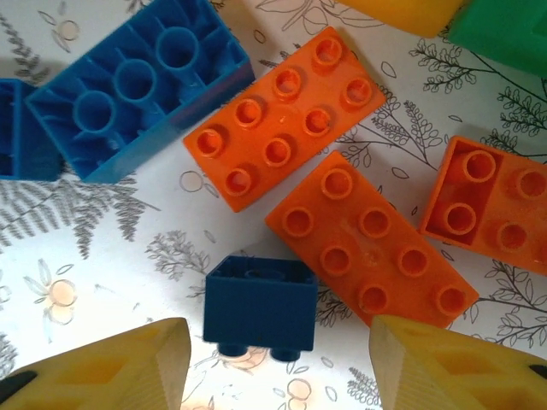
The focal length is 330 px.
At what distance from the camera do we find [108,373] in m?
0.07

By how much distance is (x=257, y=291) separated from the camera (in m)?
0.09

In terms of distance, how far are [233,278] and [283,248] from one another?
0.108 ft

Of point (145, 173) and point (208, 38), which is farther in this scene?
point (145, 173)

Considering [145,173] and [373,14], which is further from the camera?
[145,173]

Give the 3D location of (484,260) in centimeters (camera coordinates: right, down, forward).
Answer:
(7.5, 2.0, 11.9)

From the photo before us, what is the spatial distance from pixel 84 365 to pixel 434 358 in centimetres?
7.2

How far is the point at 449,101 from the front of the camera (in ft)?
0.39

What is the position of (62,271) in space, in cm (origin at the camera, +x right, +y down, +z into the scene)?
(-8.3, 2.6, 12.8)

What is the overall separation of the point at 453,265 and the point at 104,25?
156 mm

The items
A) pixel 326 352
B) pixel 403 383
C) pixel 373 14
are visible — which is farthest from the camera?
pixel 326 352

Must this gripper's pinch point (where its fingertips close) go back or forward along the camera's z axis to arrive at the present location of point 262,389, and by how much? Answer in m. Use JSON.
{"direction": "forward", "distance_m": 0.032}

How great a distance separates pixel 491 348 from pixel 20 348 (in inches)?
6.32

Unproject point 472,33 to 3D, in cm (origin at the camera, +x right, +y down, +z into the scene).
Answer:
(5.1, -4.4, 8.5)

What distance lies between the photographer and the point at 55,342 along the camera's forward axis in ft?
0.42

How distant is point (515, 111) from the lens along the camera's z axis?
0.381ft

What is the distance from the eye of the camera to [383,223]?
99 mm

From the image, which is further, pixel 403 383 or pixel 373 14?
pixel 373 14

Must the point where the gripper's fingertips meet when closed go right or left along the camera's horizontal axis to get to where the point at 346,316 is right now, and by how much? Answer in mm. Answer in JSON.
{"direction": "right", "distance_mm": 25}

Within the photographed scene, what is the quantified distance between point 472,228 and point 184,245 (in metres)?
0.10

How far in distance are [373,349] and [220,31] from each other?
0.10 metres

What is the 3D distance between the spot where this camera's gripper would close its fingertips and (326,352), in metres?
0.04

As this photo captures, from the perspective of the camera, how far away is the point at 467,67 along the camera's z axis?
0.383ft

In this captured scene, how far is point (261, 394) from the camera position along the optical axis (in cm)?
12.5

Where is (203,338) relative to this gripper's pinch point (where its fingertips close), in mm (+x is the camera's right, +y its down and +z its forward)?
(-21, 2, 0)

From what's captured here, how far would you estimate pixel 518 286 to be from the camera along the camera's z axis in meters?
0.12

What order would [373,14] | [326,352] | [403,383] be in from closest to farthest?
[403,383] → [373,14] → [326,352]
